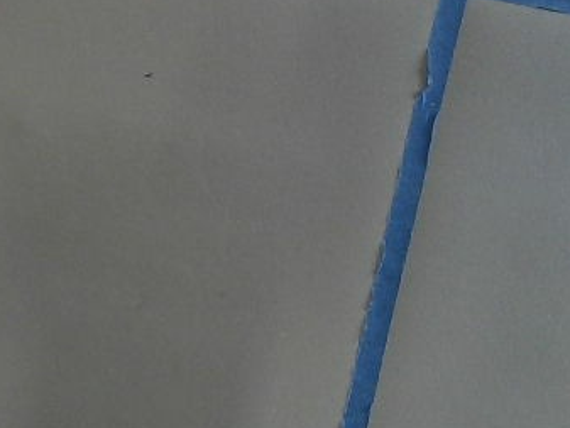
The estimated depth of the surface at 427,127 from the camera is 30.5cm.
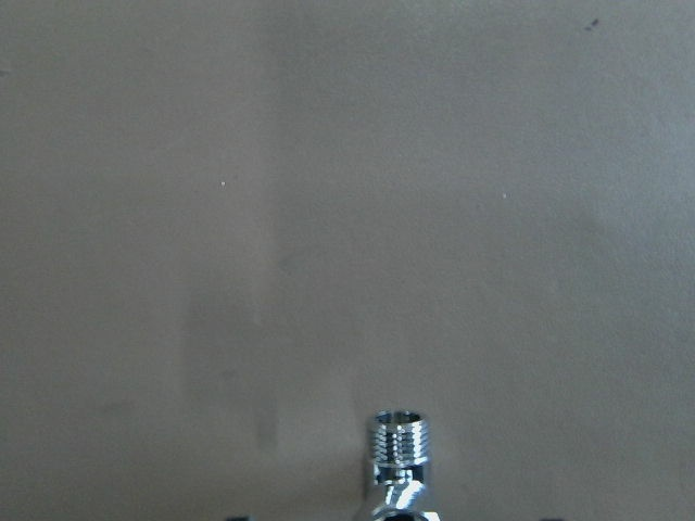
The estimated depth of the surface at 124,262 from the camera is 19.7cm.
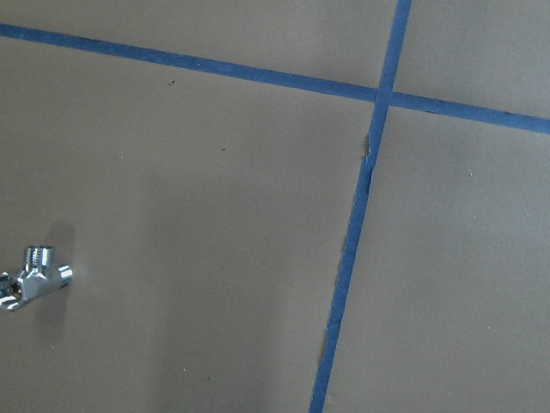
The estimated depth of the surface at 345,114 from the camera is 29.2cm.
